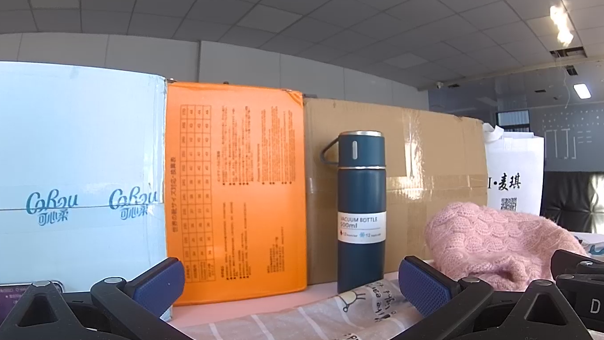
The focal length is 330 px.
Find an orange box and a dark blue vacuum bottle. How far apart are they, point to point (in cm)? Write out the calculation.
Orange box: at (236, 189), depth ≈ 43.1 cm
Dark blue vacuum bottle: at (361, 231), depth ≈ 42.5 cm
Offset across the image ≈ 17.3 cm
Depth offset = 43.1 - 42.5 = 0.6 cm
Total distance = sqrt(offset across the image^2 + depth offset^2) = sqrt(17.3^2 + 0.6^2) = 17.3 cm
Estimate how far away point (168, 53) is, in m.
3.840
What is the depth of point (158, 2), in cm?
288.9
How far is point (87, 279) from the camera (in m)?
0.274
